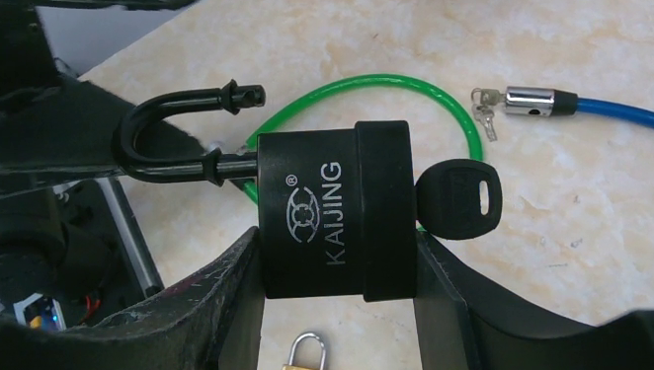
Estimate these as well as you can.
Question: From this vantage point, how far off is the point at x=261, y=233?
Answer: around 128 mm

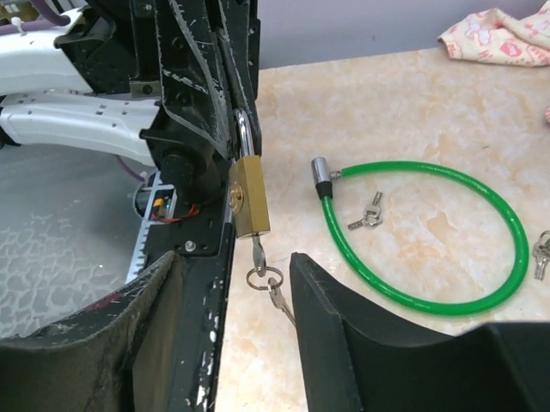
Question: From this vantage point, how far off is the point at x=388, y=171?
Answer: around 493 mm

